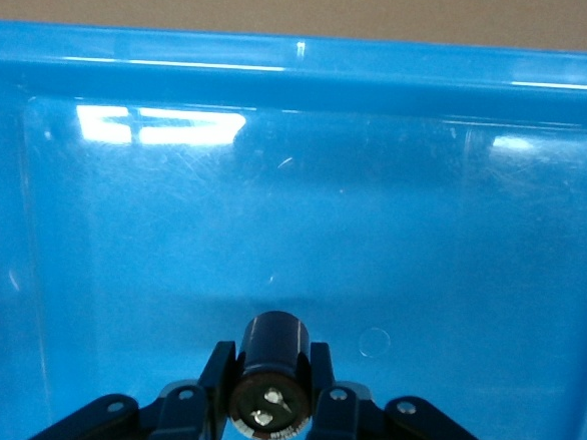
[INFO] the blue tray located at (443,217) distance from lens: 17.7 centimetres.
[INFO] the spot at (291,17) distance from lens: 16.3 centimetres.
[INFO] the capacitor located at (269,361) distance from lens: 13.6 centimetres.
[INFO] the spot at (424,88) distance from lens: 14.4 centimetres.
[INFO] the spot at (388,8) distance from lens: 16.1 centimetres.
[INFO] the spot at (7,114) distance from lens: 16.9 centimetres.
